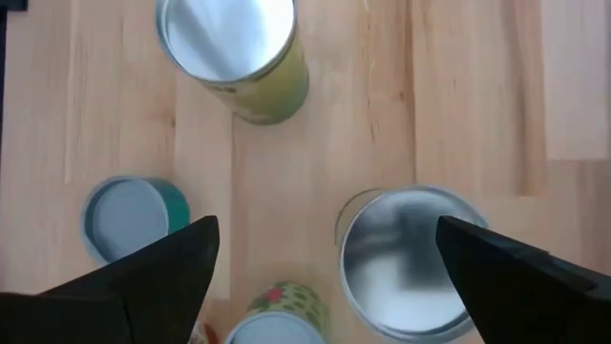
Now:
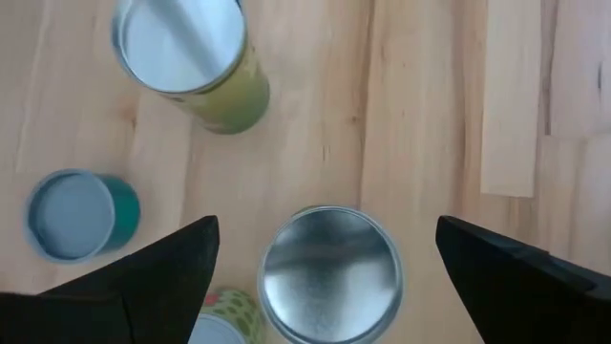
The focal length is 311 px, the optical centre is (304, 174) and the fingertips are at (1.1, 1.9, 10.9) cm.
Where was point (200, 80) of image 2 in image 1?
[252, 67]
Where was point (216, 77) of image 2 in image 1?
[268, 62]
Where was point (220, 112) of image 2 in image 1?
[266, 101]
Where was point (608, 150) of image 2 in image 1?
out of view
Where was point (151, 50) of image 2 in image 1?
[196, 39]
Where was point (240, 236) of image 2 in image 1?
[293, 229]
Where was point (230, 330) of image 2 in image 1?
[304, 326]
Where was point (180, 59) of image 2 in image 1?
[229, 46]
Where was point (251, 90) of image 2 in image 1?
[296, 75]
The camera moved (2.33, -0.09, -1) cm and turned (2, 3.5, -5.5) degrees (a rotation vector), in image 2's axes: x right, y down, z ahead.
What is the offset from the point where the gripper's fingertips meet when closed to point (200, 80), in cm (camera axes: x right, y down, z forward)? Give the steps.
Same point in image 1: (252, 67)
Lens distortion: small
Corrected for the turn = (252, 67) rotated by (-2, -3.5, 5.5) degrees = (243, 73)
Parallax in x = 243 - 200 = 43 px
Pixels from centre = 243 - 304 = -61 px
Depth = (focal length × move right - pixels from centre × move ahead) / parallax = (311 × 2.33 - (-61) × (-1)) / 43 = (724.63 - 61) / 43 = 663.63 / 43 = 15.4 cm
Right of the camera = (x - centre x) × depth / focal length = (200 - 304) × 15.4 / 311 = -5.1 cm
Down from the camera = (y - centre y) × depth / focal length = (80 - 174) × 15.4 / 311 = -4.7 cm
Offset = (right, down, depth) - fingertips = (-5.1, -4.7, 15.4) - (1.1, 1.9, 10.9) = (-6.2, -6.6, 4.5) cm
Between the fingers? no
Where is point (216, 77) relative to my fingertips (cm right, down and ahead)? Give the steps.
Same point in image 1: (268, 62)
Lens distortion: small
Corrected for the turn = (268, 62) rotated by (-2, -3.5, 5.5) degrees = (260, 69)
Parallax in x = 260 - 216 = 44 px
Pixels from centre = 260 - 304 = -44 px
Depth = (focal length × move right - pixels from centre × move ahead) / parallax = (311 × 2.33 - (-44) × (-1)) / 44 = (724.63 - 44) / 44 = 680.63 / 44 = 15.5 cm
Right of the camera = (x - centre x) × depth / focal length = (216 - 304) × 15.5 / 311 = -4.4 cm
Down from the camera = (y - centre y) × depth / focal length = (77 - 174) × 15.5 / 311 = -4.8 cm
Offset = (right, down, depth) - fingertips = (-4.4, -4.8, 15.5) - (1.1, 1.9, 10.9) = (-5.5, -6.7, 4.6) cm
Between the fingers? no
